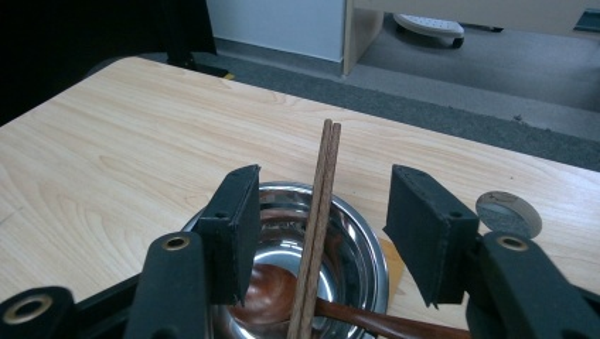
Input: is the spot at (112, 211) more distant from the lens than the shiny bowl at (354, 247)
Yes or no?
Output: yes
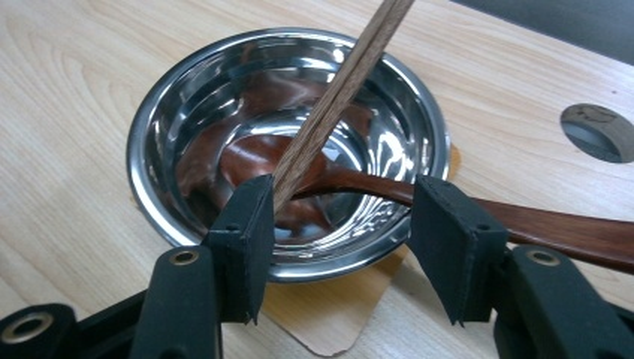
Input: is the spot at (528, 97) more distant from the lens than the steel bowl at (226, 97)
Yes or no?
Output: yes
